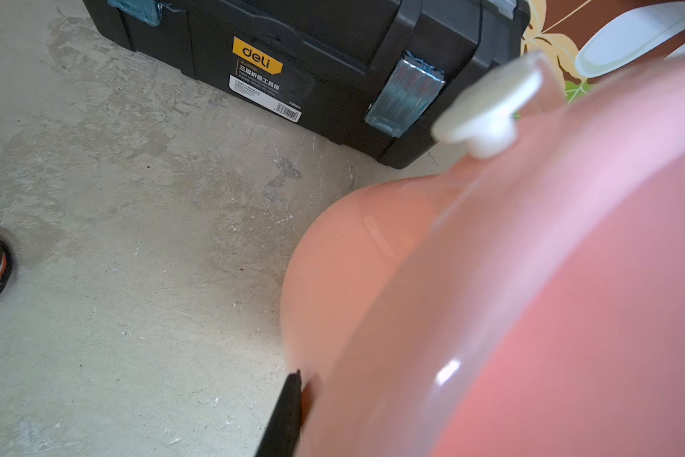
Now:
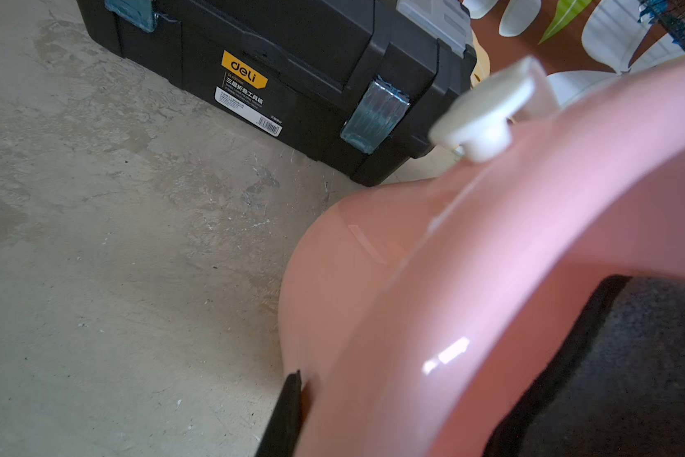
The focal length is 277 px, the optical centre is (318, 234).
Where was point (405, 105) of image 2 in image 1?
[440, 83]
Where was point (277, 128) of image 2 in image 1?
[296, 114]
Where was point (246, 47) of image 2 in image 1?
[257, 32]
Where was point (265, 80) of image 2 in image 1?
[279, 65]
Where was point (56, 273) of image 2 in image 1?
[96, 285]
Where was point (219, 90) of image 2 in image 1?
[233, 78]
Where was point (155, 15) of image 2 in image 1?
[158, 6]
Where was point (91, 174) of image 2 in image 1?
[117, 183]
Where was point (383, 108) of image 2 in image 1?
[413, 88]
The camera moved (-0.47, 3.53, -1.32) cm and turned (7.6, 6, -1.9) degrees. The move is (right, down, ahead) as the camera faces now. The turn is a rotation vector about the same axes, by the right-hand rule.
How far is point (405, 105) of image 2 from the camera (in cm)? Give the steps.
Same point in image 1: (440, 83)
Lens distortion: small, but non-square pixels can throw off triangulation
Depth by eye ~ 28.0 cm
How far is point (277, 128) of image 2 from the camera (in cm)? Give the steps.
Same point in image 1: (296, 114)
Lens distortion: small, but non-square pixels can throw off triangulation
Depth by eye ~ 35.2 cm
